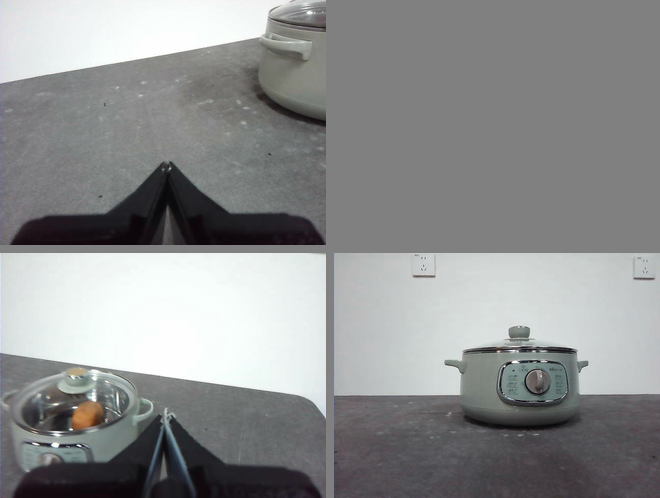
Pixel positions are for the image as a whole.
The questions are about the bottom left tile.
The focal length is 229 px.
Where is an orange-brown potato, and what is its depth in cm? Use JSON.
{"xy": [86, 414], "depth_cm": 48.2}
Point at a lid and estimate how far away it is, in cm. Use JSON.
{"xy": [76, 390], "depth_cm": 43.9}
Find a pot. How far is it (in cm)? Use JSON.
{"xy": [114, 444], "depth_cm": 42.0}
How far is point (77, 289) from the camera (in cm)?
79.1
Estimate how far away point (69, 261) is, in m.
0.756
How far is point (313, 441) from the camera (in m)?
0.602
